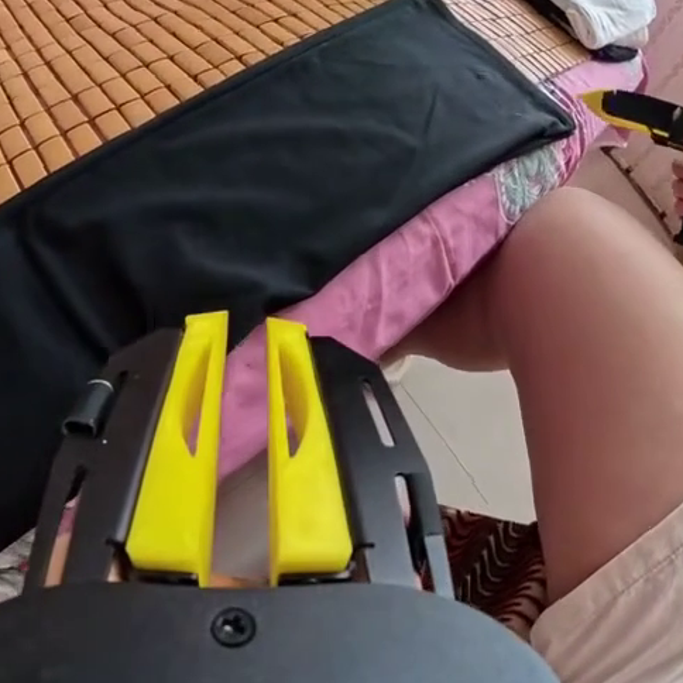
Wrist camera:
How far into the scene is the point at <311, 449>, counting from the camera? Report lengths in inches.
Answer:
3.2 inches
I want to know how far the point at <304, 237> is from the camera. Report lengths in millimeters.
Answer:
272 millimeters
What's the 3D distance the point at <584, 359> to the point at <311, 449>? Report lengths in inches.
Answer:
11.3 inches
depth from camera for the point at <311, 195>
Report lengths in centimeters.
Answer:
28.4 centimeters
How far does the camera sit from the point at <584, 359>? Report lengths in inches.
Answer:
11.4 inches
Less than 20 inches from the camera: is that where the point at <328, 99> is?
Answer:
Yep
